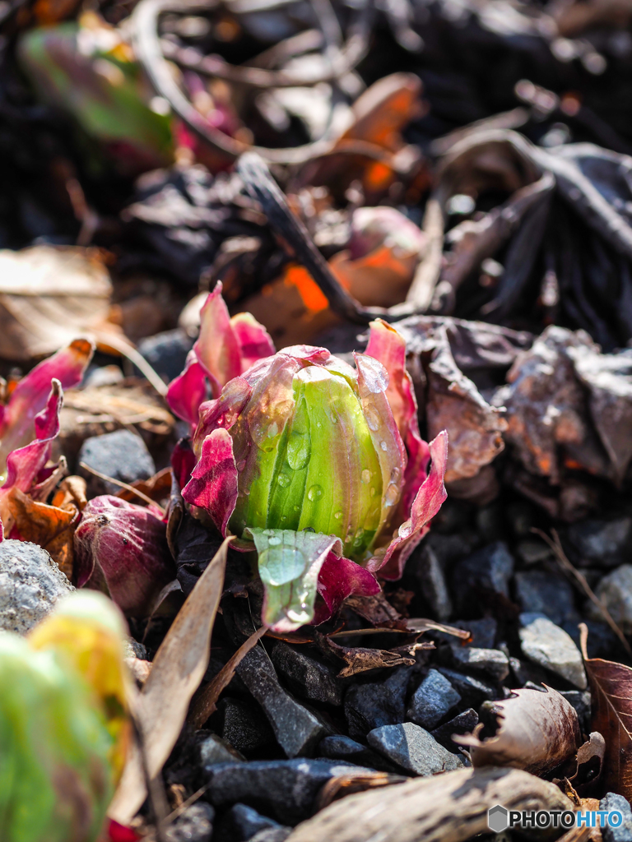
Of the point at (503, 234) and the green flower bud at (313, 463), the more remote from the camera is the point at (503, 234).
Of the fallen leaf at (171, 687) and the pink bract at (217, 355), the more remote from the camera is the pink bract.
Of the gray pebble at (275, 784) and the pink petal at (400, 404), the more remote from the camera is the pink petal.
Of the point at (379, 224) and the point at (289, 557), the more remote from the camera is the point at (379, 224).
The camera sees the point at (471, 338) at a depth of 0.185 m.
